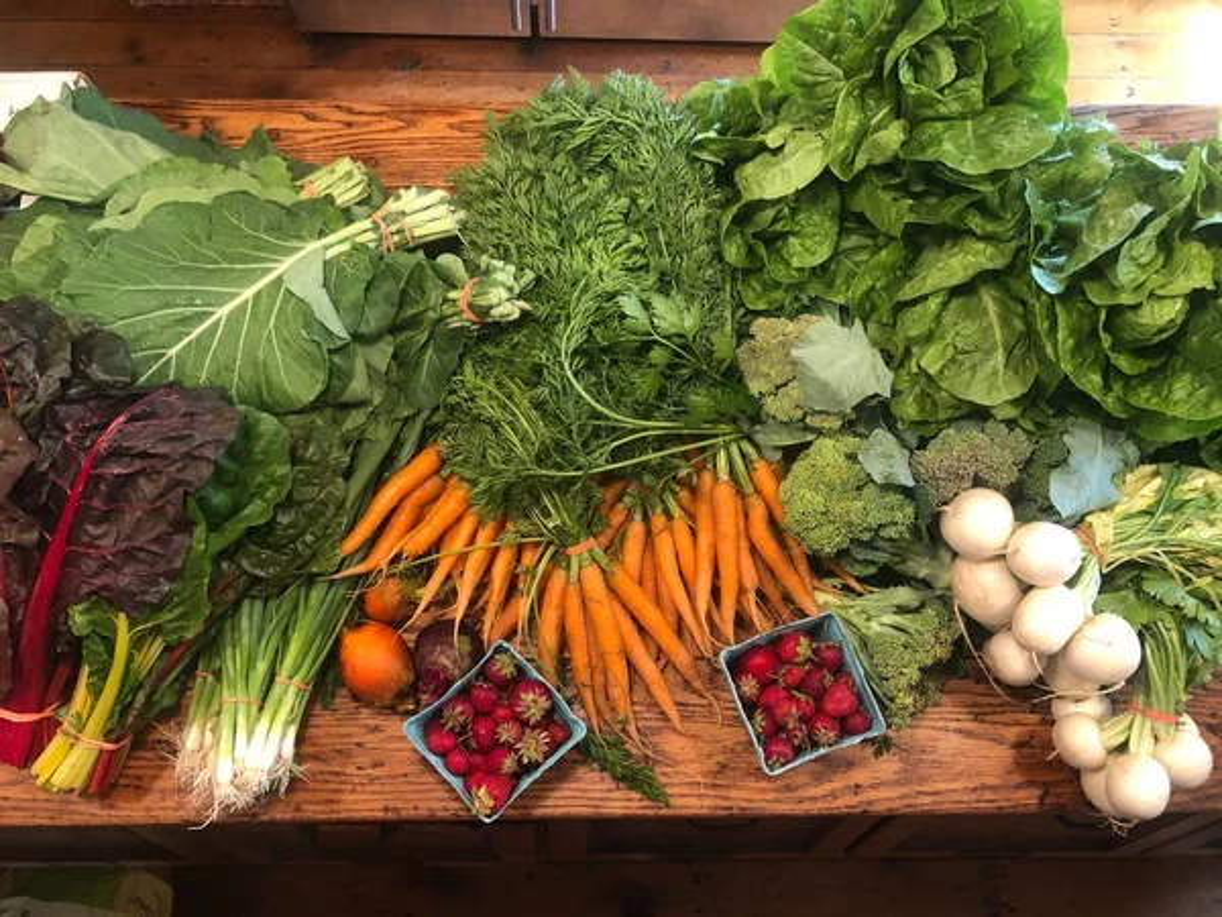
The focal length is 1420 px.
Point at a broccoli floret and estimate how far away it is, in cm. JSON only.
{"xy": [901, 646], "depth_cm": 121.1}
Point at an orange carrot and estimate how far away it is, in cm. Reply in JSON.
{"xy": [728, 551], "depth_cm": 128.6}
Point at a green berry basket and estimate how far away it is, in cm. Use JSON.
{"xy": [463, 685], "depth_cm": 119.5}
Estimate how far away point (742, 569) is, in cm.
128.9
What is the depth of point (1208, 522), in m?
1.194
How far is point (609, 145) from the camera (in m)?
1.279
